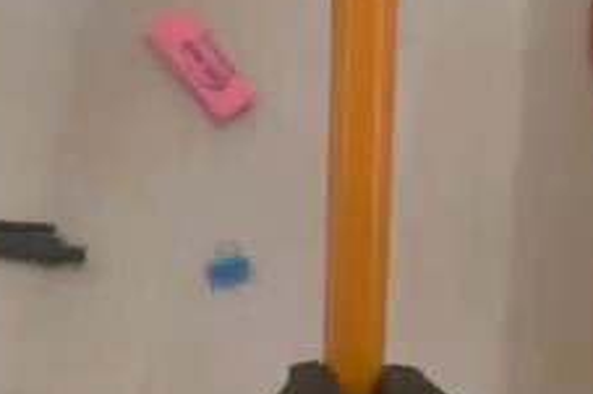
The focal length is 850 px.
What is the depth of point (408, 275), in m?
0.334
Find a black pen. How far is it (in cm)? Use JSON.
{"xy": [9, 241], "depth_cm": 30.5}
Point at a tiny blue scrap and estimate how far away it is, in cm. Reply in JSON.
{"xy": [231, 267], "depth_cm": 32.2}
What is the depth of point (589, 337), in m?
0.341
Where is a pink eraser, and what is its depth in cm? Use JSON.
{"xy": [178, 35], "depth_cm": 32.9}
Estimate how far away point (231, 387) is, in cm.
31.4
